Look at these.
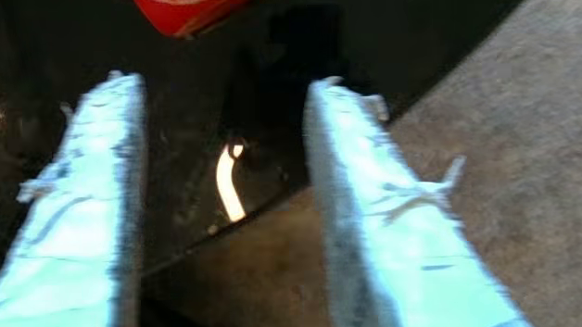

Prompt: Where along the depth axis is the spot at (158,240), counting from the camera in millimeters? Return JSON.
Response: {"estimate_mm": 261}

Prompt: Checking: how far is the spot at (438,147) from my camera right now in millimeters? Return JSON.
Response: {"estimate_mm": 703}

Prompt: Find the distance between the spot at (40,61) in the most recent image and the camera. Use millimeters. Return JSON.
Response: {"estimate_mm": 252}

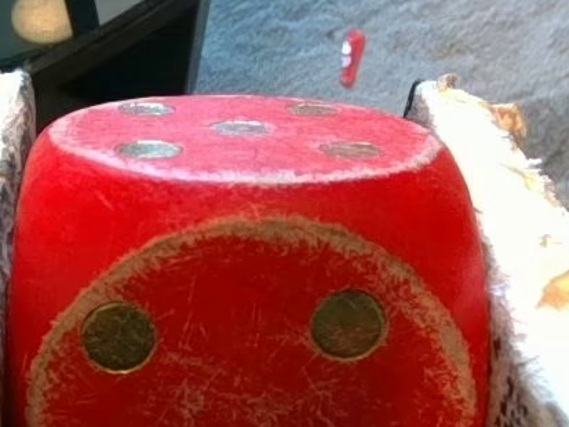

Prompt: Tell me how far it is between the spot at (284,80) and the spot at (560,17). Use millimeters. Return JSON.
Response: {"estimate_mm": 288}

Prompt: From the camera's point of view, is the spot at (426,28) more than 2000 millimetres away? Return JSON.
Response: {"estimate": false}

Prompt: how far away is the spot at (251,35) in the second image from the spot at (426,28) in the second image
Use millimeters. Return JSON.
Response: {"estimate_mm": 178}

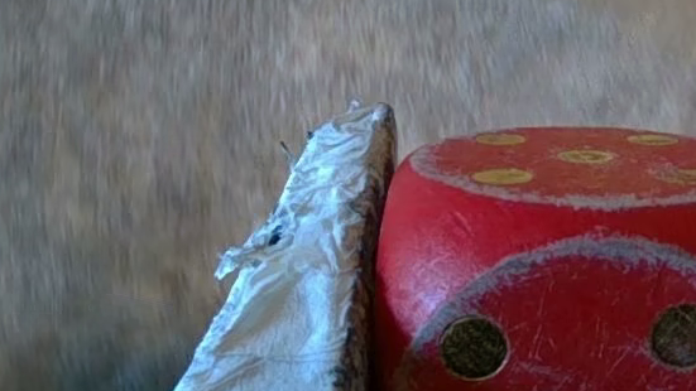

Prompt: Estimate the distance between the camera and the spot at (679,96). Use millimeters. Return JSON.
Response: {"estimate_mm": 486}

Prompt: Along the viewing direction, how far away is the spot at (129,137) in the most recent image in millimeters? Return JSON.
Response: {"estimate_mm": 556}

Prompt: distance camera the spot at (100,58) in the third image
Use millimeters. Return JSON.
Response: {"estimate_mm": 539}

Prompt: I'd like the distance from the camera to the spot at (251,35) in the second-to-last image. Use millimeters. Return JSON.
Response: {"estimate_mm": 916}

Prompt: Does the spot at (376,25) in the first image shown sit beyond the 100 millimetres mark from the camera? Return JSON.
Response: {"estimate": true}

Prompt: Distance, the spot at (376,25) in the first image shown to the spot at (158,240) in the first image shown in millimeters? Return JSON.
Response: {"estimate_mm": 129}

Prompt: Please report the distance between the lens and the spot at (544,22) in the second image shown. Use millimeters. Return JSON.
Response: {"estimate_mm": 935}

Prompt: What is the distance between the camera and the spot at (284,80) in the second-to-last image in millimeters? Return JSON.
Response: {"estimate_mm": 893}

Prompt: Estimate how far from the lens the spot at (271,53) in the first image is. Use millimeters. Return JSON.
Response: {"estimate_mm": 249}

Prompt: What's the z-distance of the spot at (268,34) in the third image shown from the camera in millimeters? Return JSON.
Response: {"estimate_mm": 517}

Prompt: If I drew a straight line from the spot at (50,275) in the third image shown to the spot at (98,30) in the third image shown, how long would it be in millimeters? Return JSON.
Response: {"estimate_mm": 178}

